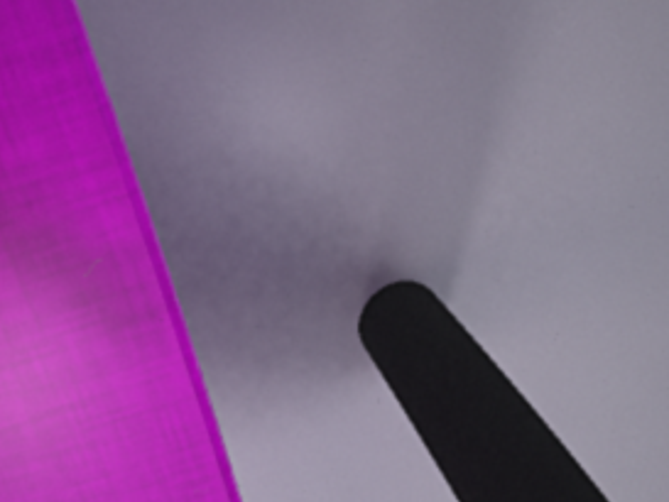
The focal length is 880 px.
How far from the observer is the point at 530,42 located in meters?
0.818

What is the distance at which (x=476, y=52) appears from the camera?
0.807 metres

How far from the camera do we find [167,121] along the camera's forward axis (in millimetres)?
751

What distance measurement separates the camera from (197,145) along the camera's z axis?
766mm

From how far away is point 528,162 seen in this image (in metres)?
0.860

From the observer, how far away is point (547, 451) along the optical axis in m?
0.591
